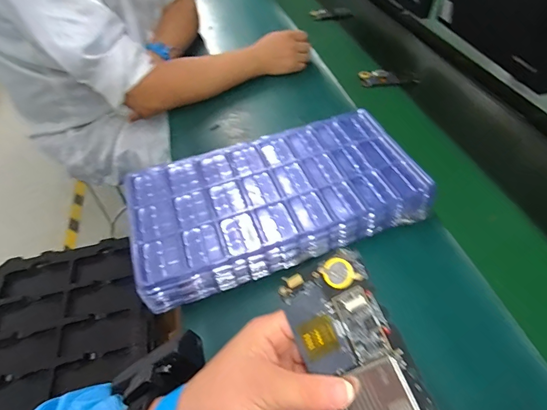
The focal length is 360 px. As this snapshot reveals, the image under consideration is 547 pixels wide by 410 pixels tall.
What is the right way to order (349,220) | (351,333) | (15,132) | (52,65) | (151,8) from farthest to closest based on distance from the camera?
1. (15,132)
2. (151,8)
3. (52,65)
4. (349,220)
5. (351,333)

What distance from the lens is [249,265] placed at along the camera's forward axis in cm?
43.7

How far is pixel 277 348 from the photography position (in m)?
0.260

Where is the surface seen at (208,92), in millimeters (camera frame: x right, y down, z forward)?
(-133, -236, 776)

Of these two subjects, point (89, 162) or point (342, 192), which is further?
point (89, 162)

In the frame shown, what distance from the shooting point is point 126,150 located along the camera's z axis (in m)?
0.909

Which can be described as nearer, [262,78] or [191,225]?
[191,225]

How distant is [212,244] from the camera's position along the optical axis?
0.451m

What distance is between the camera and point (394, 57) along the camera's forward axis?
101.3 centimetres

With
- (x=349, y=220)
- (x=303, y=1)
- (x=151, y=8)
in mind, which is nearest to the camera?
(x=349, y=220)

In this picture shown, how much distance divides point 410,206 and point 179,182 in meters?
0.327

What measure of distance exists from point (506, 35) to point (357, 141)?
0.425 m

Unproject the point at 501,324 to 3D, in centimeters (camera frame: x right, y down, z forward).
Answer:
(24.6, 12.9, 36.9)

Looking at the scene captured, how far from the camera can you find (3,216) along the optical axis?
1.584 m

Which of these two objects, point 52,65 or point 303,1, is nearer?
point 52,65

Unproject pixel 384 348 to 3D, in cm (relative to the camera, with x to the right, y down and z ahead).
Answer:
(7.2, 9.3, 22.8)

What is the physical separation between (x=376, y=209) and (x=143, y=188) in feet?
1.071

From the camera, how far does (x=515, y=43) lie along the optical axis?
2.148 ft

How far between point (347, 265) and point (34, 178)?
1.781m

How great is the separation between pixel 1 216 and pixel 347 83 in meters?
1.467

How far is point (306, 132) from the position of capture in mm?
580

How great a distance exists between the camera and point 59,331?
2.529 feet

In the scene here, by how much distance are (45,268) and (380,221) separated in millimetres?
783
